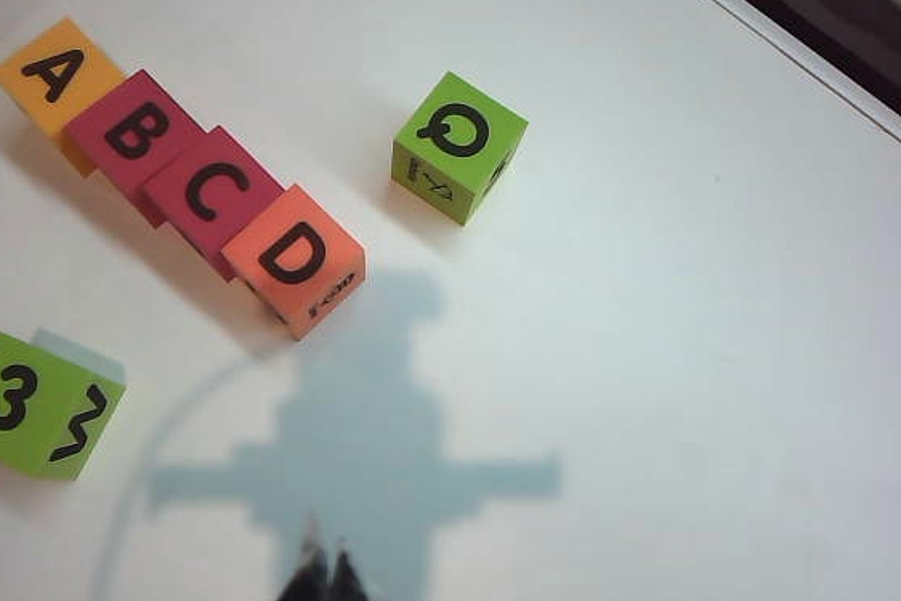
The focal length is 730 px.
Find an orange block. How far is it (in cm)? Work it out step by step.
Location: (58, 76)
Opposite edges: (37, 125), (109, 59)
Size in the image = sqrt((109 - 37)^2 + (125 - 59)^2) = 98 px
Real size ≈ 5.0 cm
Depth = focal length * real size / size in the image = 730 * 5.0 / 98 = 37.2 cm
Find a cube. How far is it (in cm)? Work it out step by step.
Location: (460, 137)
Opposite edges: (421, 196), (487, 97)
Size in the image = sqrt((487 - 421)^2 + (196 - 97)^2) = 119 px
Real size ≈ 6.4 cm
Depth = focal length * real size / size in the image = 730 * 6.4 / 119 = 39.3 cm
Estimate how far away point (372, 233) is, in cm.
41.4
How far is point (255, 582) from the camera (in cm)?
36.2
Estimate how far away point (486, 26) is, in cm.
45.3
